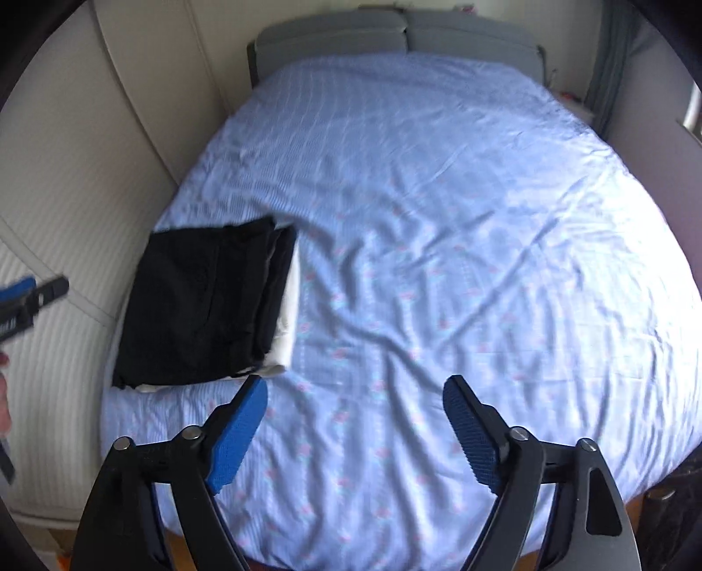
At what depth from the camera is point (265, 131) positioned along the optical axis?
0.71 meters

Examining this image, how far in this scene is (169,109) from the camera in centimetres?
95.7

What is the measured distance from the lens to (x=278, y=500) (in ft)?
0.90

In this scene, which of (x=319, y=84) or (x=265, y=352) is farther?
(x=319, y=84)

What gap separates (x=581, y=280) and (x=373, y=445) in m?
0.45

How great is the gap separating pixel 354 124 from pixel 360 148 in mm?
148

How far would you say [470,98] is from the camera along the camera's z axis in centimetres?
74.1

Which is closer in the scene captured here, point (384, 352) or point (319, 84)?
point (384, 352)

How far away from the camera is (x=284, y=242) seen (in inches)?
14.70

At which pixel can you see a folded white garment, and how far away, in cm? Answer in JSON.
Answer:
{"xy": [288, 325], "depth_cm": 35.3}

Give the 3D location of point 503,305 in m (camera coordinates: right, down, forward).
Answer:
(0.220, 0.007, 0.357)

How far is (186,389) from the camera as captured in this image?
350 mm

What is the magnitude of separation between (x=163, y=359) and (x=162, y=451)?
30.5 centimetres

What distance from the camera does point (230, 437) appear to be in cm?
7.6

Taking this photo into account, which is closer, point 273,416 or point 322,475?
point 322,475

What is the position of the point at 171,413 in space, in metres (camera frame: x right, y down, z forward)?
(-0.293, 0.181, 0.334)

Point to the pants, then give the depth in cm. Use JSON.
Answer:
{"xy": [205, 307], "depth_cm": 31.9}

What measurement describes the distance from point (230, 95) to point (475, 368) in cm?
224.2

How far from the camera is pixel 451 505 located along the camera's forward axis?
0.25 metres
